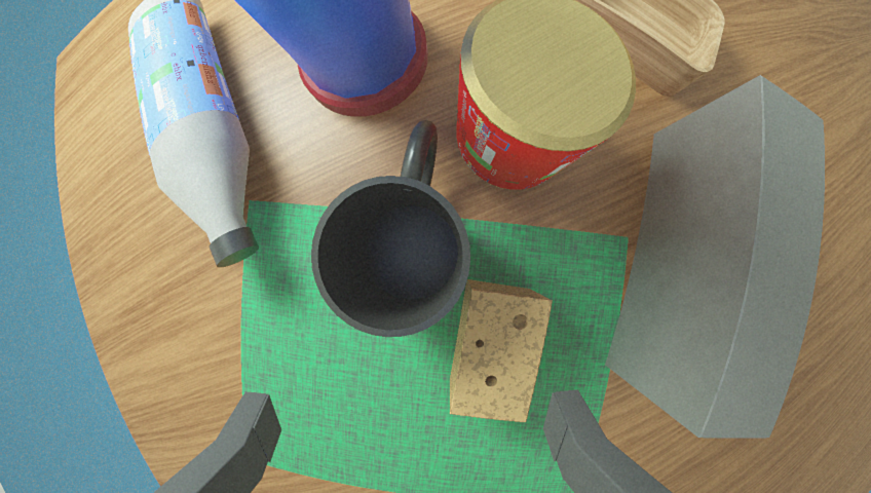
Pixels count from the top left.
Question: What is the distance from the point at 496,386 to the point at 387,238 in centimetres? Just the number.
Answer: 11

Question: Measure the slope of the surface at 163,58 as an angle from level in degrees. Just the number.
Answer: 19

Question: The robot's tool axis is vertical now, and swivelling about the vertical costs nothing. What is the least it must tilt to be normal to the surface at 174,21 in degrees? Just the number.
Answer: 40

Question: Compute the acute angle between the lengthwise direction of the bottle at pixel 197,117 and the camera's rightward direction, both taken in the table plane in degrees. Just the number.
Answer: 63

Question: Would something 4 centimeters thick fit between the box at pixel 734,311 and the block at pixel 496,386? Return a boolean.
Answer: True

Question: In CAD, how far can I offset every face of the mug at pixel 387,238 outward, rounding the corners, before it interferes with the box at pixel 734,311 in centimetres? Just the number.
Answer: 12

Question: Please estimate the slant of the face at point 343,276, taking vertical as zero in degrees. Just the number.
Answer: 0

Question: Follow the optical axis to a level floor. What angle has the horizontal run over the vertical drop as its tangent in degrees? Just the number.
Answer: 2

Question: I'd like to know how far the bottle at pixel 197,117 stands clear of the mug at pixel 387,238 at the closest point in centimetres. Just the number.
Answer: 6

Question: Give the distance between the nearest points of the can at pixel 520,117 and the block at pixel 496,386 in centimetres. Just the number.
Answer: 6

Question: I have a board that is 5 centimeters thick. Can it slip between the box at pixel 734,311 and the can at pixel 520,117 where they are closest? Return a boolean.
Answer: True

